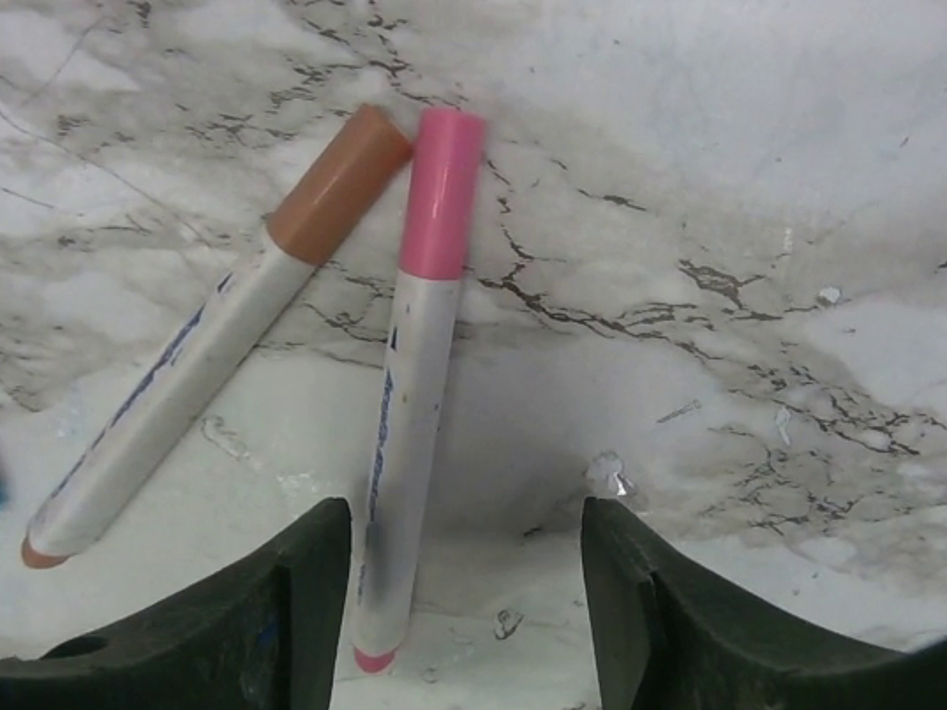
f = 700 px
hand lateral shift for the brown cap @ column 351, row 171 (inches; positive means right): -0.8
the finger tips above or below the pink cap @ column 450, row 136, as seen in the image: below
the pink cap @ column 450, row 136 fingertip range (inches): 2.9
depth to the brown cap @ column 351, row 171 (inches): 5.0
